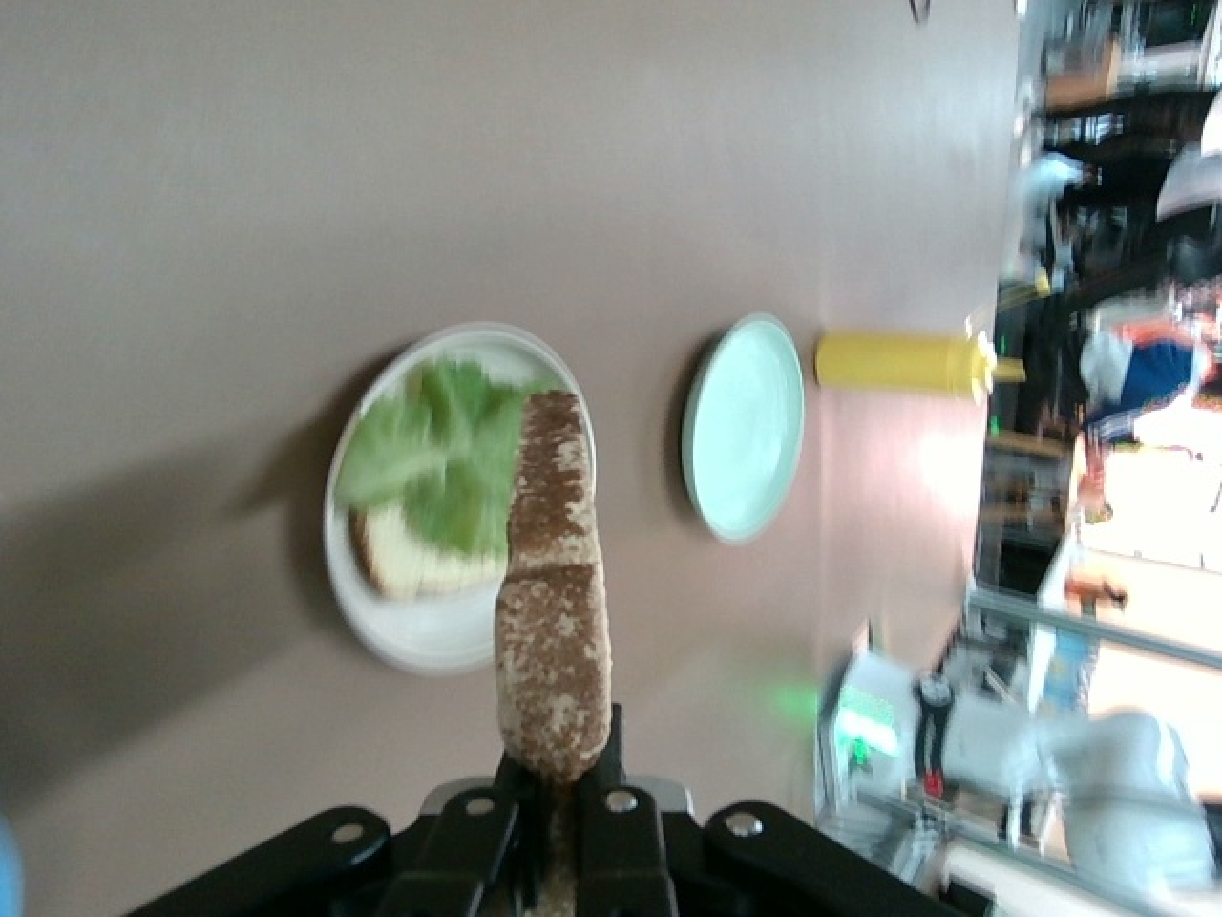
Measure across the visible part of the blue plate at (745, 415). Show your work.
Real size ≈ 20.9 cm
Opposite edges: (742, 321), (742, 541)
Size in the image = 541 - 321 = 220 px
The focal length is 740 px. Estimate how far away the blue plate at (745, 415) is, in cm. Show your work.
Distance from the camera = focal length × real size / size in the image = 740 × 20.9 / 220 = 70.3 cm
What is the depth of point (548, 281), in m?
0.494
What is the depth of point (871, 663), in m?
1.060
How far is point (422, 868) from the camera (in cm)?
9.8
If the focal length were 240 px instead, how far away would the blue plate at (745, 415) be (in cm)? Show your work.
Distance from the camera = focal length × real size / size in the image = 240 × 20.9 / 220 = 22.8 cm
